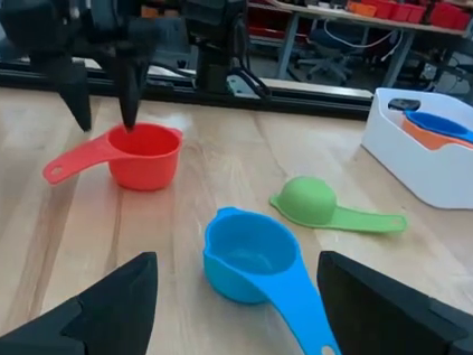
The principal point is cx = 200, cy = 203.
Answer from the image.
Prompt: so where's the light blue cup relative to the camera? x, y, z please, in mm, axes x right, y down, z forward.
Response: [41, 44, 300]

